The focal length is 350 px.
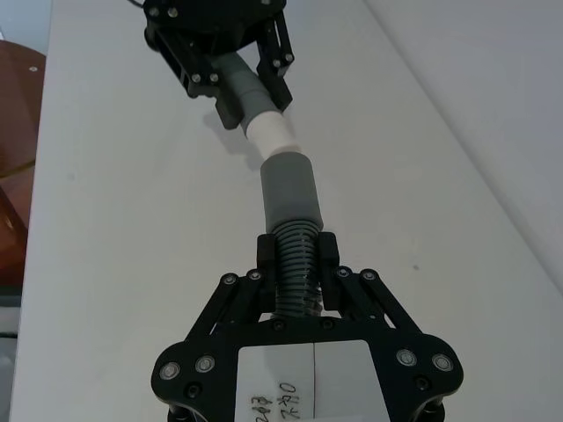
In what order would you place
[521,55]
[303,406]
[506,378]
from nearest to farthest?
[303,406] → [506,378] → [521,55]

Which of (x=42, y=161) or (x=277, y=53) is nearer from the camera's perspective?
(x=277, y=53)

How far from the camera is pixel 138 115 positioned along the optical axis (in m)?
0.36

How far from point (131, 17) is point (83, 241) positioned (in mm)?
316

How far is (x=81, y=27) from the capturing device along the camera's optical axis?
16.29 inches

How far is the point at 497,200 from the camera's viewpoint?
36.8 centimetres

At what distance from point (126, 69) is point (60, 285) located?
0.25 meters

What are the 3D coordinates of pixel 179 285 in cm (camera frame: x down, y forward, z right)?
(5.8, 27.1, -8.2)

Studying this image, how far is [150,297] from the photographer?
263 millimetres

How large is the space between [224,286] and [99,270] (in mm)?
173

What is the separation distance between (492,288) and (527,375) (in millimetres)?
72

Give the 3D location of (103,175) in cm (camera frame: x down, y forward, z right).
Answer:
(-3.3, 31.3, -16.4)

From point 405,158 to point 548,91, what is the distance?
6.04 inches

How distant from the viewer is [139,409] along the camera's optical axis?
0.733 ft

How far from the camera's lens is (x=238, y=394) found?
9.3 cm

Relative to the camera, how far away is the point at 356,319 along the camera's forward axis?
13.7 centimetres

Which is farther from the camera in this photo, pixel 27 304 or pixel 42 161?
pixel 42 161

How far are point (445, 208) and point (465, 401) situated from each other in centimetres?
17.5

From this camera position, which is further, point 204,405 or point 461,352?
point 461,352

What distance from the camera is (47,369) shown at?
0.23 meters

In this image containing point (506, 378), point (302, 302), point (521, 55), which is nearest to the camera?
point (302, 302)

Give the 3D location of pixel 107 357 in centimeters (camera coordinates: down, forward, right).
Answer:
(10.2, 23.7, -12.2)

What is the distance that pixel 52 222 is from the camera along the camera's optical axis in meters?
0.28
